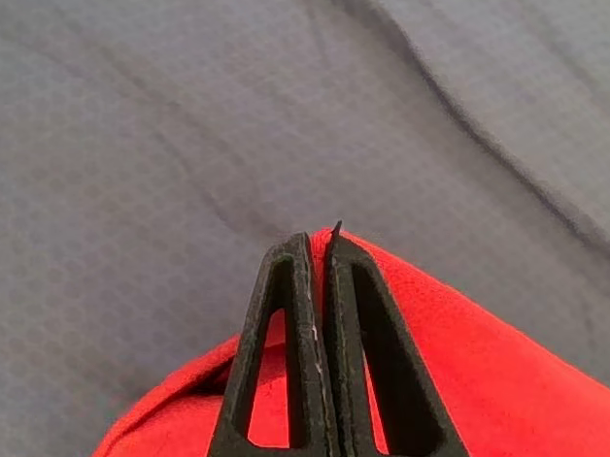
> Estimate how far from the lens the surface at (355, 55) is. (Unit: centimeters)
30.2 centimeters
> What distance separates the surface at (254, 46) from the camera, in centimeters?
28.8 centimeters
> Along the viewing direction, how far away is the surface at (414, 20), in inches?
12.2 inches
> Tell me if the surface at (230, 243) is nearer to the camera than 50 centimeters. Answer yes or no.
yes
